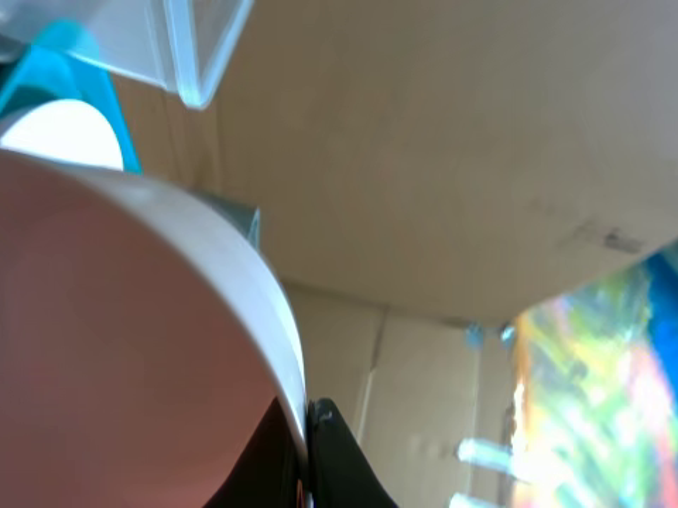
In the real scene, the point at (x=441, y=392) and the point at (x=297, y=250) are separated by 0.58 m, point to point.
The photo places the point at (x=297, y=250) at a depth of 1.17 m.
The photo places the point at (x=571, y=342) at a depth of 1.35 m.
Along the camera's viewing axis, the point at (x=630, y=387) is 1.33 m out.
